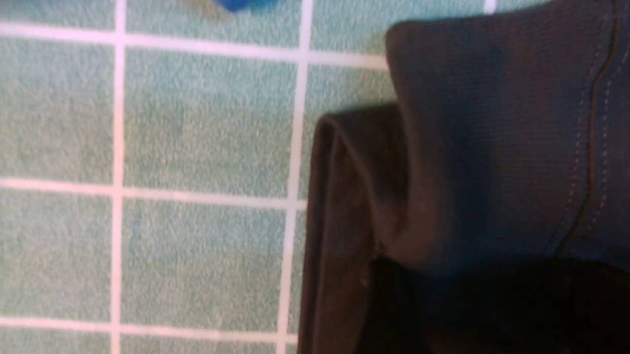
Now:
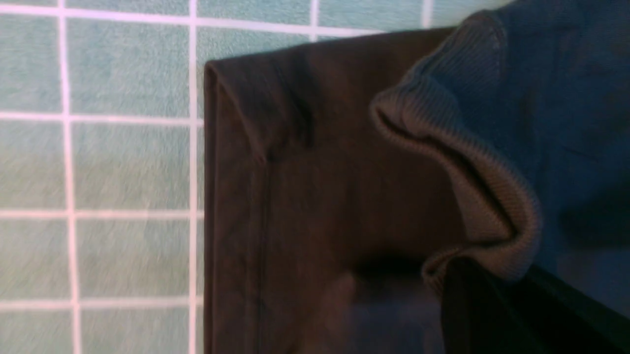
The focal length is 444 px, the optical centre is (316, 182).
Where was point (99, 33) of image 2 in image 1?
[169, 72]
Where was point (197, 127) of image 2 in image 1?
[297, 211]
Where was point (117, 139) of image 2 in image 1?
[184, 223]
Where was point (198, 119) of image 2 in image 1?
[298, 200]
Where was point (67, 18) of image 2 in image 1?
[126, 48]
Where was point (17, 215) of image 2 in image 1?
[46, 318]
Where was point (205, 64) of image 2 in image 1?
[319, 119]
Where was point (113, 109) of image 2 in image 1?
[182, 181]
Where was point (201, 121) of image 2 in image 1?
[302, 201]
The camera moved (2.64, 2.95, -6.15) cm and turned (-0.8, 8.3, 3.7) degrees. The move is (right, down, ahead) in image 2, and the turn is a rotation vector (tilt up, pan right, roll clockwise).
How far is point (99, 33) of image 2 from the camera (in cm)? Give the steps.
Match in image 1: (169, 72)
Lens distortion: small
Without the rotation = (169, 72) rotated by (0.8, -8.3, -3.7) degrees = (85, 71)
Parallax in y = 71 - 33 = 38 px
Pixels from centre = 71 - 182 = -111 px
Depth = (focal length * move down - pixels from centre * move ahead) / parallax = (444 * 2.95 - (-111) * (-6.15)) / 38 = (1309.8 - 682.65) / 38 = 627.15 / 38 = 16.5 cm
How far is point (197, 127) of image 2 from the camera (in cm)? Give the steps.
Match in image 1: (297, 211)
Lens distortion: small
Without the rotation = (297, 211) rotated by (0.8, -8.3, -3.7) degrees = (234, 208)
Parallax in y = 208 - 127 = 81 px
Pixels from centre = 208 - 182 = 26 px
Depth = (focal length * move down - pixels from centre * move ahead) / parallax = (444 * 2.95 - 26 * (-6.15)) / 81 = (1309.8 - (-159.9)) / 81 = 1469.7 / 81 = 18.1 cm
